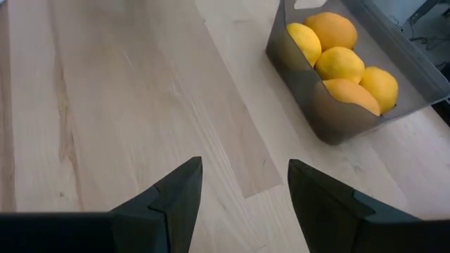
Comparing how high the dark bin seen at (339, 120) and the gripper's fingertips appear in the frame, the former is higher.
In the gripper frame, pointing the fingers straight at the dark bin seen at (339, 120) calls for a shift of 11.1 cm right and 2.2 cm down.
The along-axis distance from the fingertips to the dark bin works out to 13.5 cm.
